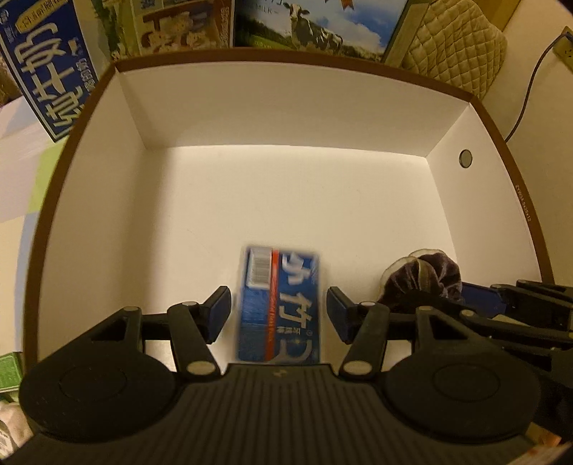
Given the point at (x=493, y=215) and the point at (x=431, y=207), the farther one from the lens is the point at (x=431, y=207).
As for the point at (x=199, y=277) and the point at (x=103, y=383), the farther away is the point at (x=199, y=277).
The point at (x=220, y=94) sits 20.6 centimetres from the camera.
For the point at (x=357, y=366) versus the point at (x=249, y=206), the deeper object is the point at (x=249, y=206).
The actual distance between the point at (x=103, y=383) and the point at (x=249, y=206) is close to 21.0 centimetres.
